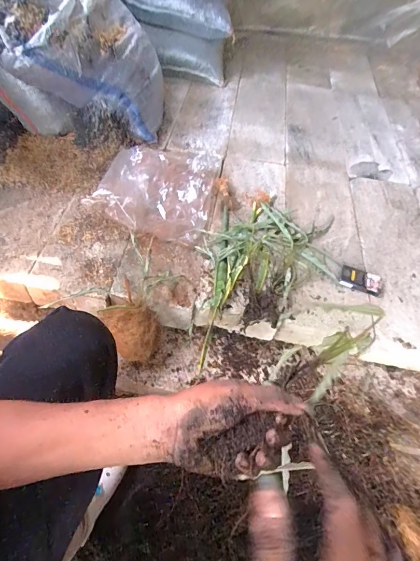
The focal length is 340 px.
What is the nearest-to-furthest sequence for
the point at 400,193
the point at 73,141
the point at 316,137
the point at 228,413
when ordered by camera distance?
the point at 228,413, the point at 73,141, the point at 400,193, the point at 316,137

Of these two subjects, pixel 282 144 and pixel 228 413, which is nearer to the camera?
pixel 228 413

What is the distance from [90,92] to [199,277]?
0.62 m

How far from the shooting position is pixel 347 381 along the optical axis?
0.84 metres

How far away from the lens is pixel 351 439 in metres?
0.75

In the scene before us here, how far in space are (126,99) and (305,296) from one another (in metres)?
0.81

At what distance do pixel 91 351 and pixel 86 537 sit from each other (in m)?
0.41

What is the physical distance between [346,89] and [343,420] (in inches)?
57.51

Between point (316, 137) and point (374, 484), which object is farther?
point (316, 137)

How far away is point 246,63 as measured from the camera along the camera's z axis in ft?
5.54

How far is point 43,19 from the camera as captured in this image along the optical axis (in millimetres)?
727

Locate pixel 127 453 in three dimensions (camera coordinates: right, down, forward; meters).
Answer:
(-0.076, 0.153, 0.312)

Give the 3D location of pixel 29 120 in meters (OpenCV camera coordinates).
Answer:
(-0.562, -0.499, 0.994)

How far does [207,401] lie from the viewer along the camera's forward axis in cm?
31.4

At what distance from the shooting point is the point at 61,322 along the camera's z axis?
417mm

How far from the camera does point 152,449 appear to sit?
1.021 ft

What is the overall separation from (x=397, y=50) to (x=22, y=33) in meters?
2.04

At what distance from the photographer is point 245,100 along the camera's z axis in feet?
4.75

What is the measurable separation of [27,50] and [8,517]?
92.7 centimetres

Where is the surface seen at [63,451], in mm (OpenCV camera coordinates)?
(-133, 153, 309)

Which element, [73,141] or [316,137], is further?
[316,137]

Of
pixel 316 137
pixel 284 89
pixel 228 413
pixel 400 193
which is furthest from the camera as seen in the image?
pixel 284 89

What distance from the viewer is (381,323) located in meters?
0.85
